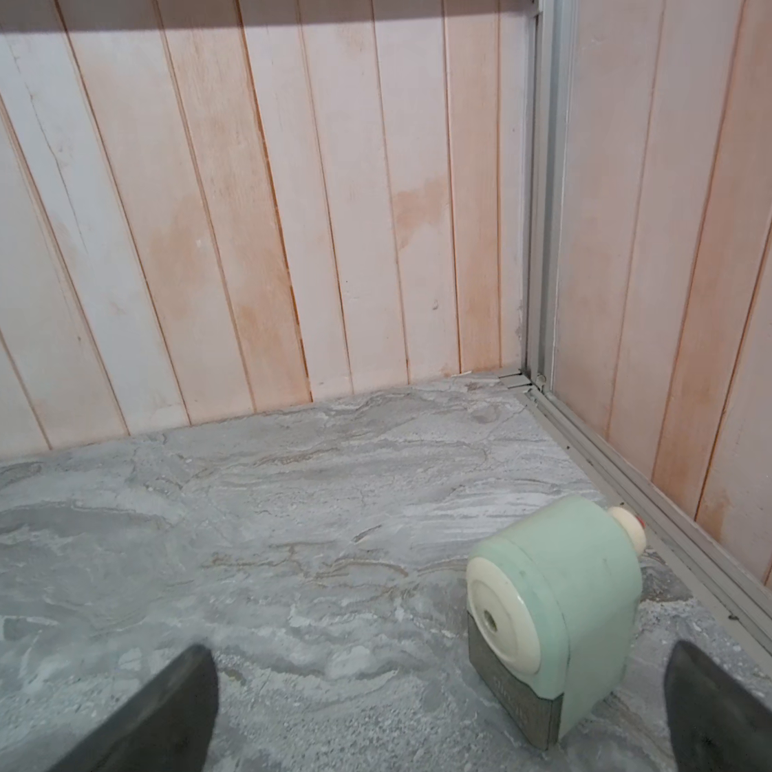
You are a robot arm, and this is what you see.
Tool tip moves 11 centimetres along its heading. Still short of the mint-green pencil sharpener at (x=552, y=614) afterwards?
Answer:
No
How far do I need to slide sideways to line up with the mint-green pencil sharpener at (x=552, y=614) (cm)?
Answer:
Just about 4.0 centimetres right.
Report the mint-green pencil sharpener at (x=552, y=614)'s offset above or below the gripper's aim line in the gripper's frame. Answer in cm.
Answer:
Go 5.8 centimetres down.
